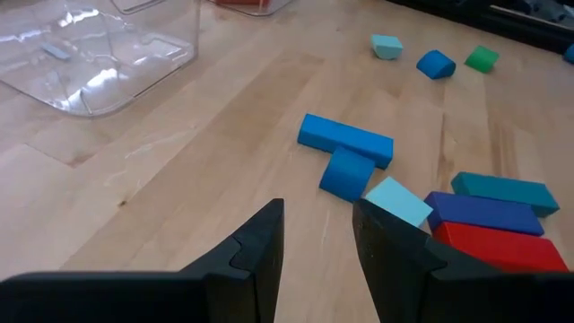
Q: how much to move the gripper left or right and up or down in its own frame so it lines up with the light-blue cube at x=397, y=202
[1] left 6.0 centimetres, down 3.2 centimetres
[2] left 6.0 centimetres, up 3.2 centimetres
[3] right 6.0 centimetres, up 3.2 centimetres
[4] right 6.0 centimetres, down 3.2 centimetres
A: [4]
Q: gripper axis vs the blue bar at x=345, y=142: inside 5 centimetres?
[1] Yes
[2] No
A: [1]
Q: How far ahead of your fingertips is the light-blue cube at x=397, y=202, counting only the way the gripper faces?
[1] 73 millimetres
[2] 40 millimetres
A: [1]
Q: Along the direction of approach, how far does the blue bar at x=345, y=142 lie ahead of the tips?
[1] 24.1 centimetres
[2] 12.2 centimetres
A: [2]
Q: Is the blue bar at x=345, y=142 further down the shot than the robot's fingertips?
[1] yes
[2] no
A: [2]
